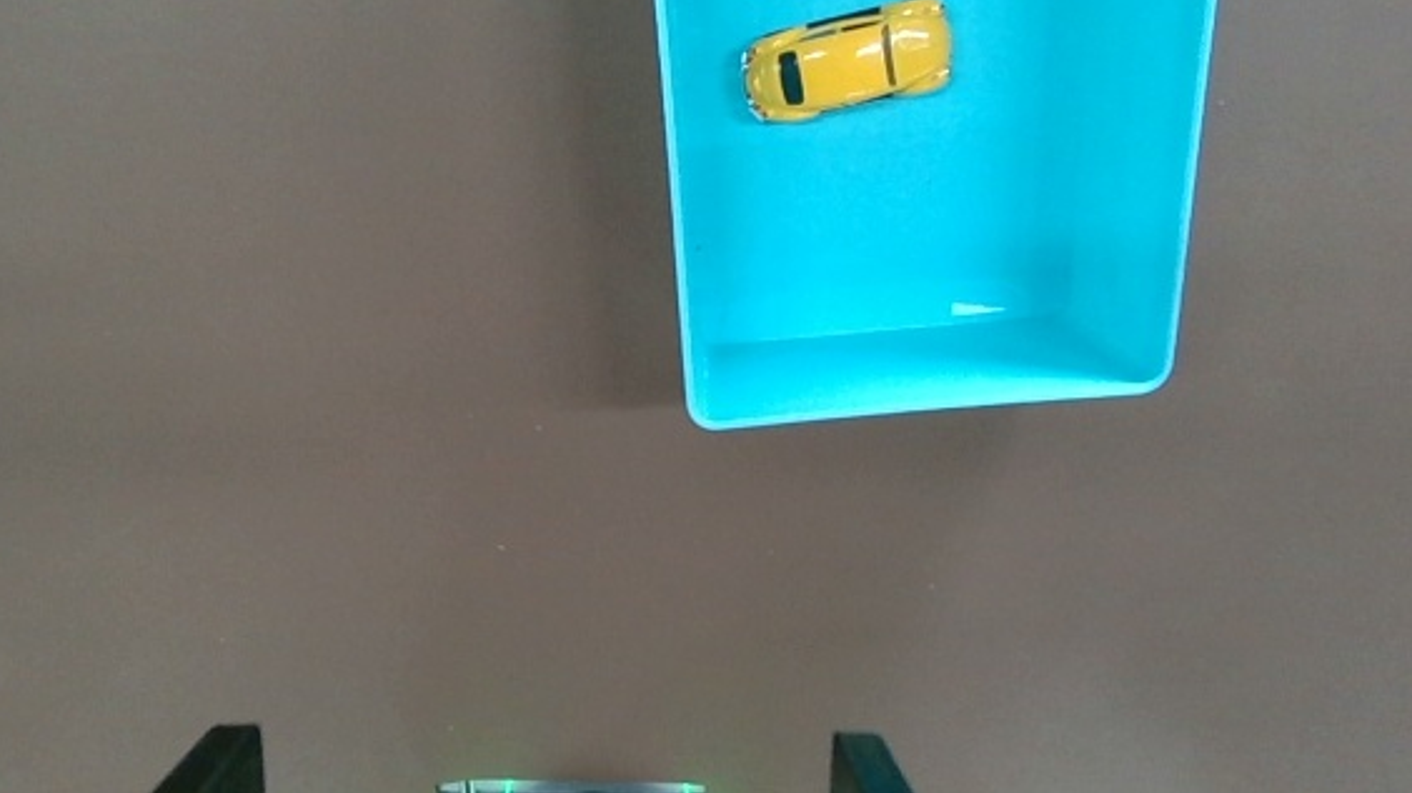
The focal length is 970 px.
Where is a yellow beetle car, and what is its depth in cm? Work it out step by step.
Pixel: (872, 53)
Opposite edges: (744, 87), (949, 38)
Span in the image = √((949 - 744)² + (87 - 38)²) = 211 px
Physical span ≈ 10.5 cm
Depth = focal length · physical span / span in the image = 970 · 10.5 / 211 = 48.3 cm
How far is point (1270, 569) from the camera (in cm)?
63.2
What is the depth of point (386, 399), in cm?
60.0
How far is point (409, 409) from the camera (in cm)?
60.2
